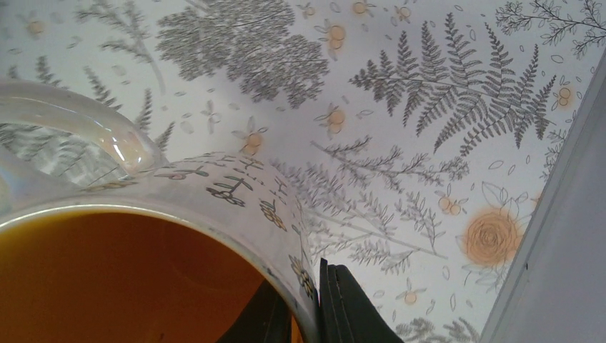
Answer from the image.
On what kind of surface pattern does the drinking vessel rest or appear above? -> A botanical-patterned surface
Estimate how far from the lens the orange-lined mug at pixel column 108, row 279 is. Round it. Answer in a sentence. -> I'd say 4 inches.
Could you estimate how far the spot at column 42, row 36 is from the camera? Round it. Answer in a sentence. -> Its depth is about 8 inches.
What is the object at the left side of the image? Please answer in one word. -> Mug
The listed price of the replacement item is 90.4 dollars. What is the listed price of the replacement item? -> 90.4 dollars
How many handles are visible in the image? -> One handle
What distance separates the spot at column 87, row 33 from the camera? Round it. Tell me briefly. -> 8 inches, roughly.
